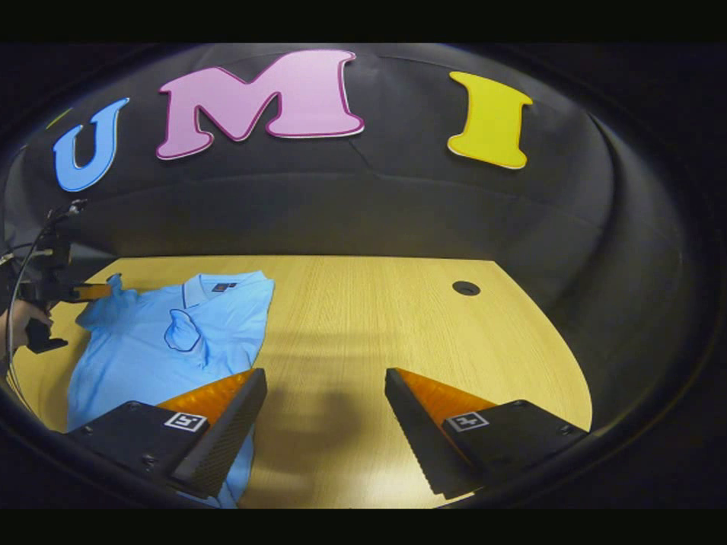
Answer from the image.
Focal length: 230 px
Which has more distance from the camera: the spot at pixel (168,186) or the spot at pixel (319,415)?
spot at pixel (168,186)
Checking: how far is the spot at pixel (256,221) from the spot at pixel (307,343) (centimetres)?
33.3
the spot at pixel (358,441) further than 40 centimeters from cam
Nope.
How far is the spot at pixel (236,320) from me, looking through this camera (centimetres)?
31.2
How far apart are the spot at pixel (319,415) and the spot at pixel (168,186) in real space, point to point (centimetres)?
57.2
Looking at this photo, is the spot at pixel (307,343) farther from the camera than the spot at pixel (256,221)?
Nope.
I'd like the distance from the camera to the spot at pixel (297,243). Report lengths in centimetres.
51.9
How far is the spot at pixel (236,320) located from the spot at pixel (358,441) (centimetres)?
27.0
